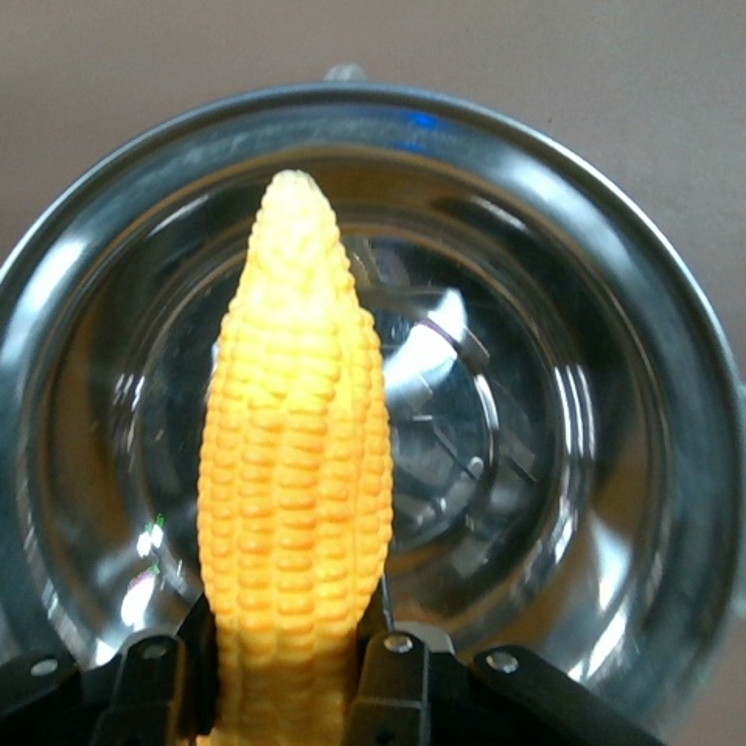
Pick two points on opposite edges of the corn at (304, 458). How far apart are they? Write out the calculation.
Real span ≈ 4.2 cm
Opposite edges: (201, 458), (389, 458)
Apparent span = 389 - 201 = 188 px
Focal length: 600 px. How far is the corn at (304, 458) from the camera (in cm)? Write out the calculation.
Distance from the camera = focal length · real span / apparent span = 600 · 4.2 / 188 = 13.4 cm
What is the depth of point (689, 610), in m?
0.195
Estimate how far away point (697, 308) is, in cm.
17.8
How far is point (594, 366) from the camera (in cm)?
23.9
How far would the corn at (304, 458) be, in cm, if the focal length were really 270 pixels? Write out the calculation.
Distance from the camera = focal length · real span / apparent span = 270 · 4.2 / 188 = 6.0 cm
